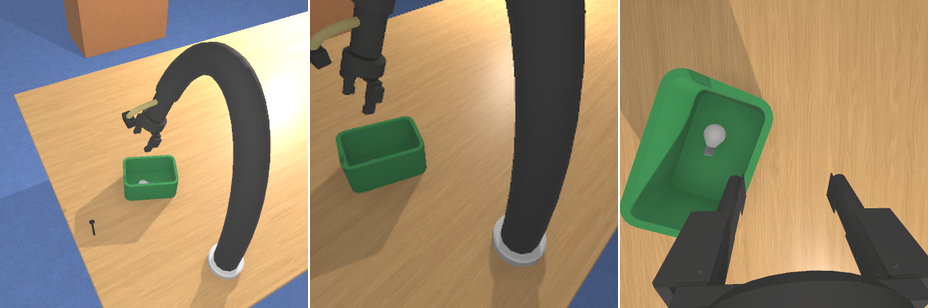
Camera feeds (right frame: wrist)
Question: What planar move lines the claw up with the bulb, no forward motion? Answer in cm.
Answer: Left: 8.2 cm and up: 0.1 cm

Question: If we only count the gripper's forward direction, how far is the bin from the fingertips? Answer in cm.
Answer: 8.8 cm

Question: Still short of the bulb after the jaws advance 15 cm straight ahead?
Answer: No

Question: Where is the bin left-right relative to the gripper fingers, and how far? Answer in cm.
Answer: Left: 12.9 cm

